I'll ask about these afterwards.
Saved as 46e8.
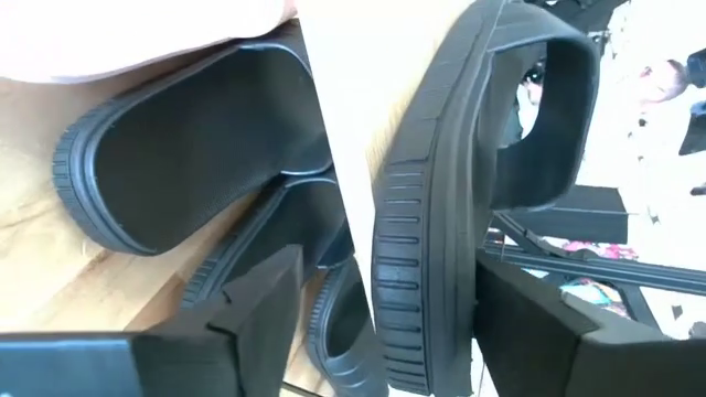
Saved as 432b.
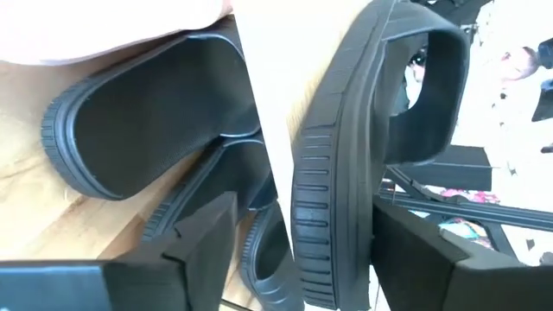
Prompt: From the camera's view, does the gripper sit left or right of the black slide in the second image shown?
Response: Right

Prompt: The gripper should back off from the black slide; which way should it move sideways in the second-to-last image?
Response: Right

